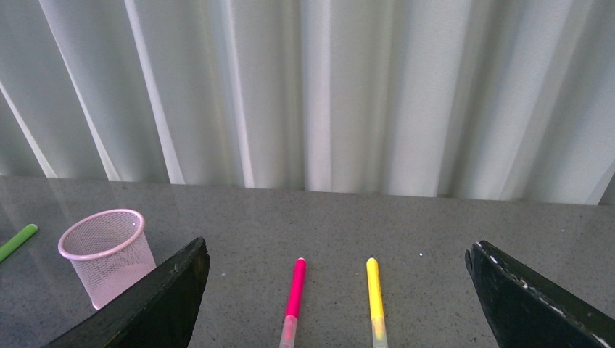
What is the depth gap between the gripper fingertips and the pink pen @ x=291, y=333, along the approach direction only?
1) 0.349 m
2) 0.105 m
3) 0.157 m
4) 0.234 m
3

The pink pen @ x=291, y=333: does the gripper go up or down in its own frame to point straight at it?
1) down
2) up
1

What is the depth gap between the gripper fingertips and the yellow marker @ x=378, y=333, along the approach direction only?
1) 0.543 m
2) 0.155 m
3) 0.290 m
2

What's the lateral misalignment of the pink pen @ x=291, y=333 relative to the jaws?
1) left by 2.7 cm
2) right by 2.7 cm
1

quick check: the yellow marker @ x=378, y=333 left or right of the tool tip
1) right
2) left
1

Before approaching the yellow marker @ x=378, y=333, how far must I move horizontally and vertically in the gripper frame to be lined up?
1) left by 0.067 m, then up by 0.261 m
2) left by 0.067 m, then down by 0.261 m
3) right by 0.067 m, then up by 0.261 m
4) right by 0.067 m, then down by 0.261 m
4

